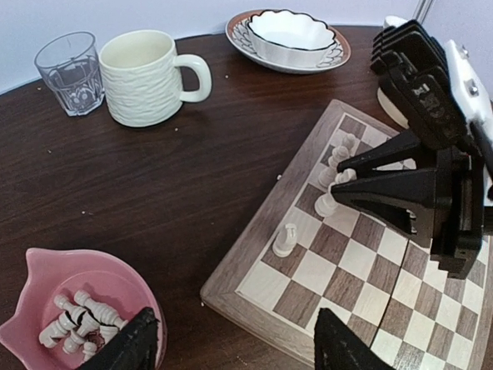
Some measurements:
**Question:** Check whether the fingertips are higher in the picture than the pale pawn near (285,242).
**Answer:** No.

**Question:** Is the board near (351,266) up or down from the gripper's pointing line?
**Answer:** Down.

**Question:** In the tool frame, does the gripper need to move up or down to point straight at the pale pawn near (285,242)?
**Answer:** Down.

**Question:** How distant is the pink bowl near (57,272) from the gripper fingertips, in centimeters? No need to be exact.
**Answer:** About 19 cm.

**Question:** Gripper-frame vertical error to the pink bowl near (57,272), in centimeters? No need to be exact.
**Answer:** 7 cm down.

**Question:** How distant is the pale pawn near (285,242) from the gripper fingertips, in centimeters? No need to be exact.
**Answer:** About 11 cm.

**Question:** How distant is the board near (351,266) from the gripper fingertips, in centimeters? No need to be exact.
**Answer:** About 16 cm.

